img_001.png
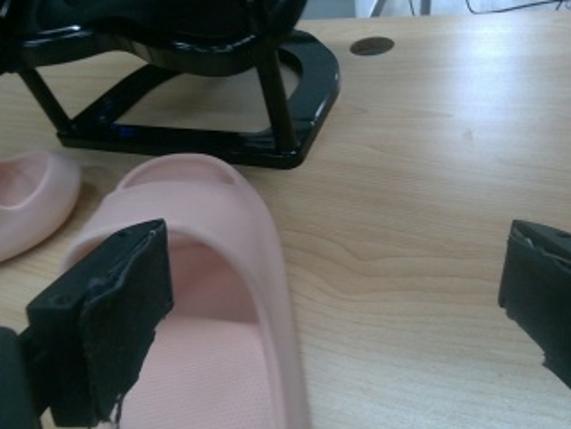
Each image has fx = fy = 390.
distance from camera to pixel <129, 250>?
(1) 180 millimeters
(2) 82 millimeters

2

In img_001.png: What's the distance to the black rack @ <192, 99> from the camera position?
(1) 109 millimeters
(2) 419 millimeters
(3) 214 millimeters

2

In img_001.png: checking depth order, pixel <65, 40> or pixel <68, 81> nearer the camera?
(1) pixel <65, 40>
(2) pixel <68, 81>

1

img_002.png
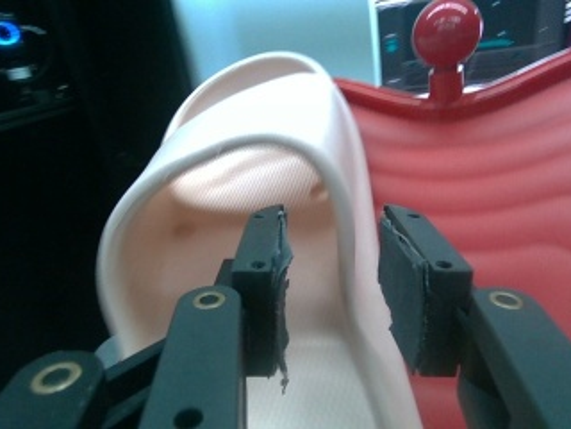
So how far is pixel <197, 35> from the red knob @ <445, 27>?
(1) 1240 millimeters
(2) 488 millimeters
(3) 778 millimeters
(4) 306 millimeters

1

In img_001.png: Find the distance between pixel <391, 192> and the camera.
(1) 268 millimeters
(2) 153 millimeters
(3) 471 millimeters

1

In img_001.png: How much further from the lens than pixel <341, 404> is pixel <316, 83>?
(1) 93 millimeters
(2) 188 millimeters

2

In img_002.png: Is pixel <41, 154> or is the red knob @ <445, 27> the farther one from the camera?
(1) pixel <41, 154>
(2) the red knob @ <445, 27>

1

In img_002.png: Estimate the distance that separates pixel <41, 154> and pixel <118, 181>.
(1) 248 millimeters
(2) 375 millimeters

1

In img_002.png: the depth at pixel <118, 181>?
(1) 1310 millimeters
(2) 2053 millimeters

1

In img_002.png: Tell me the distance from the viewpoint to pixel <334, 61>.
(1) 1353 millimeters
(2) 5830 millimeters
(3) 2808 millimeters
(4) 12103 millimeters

1

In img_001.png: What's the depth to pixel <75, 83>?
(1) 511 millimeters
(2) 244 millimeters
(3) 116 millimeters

1

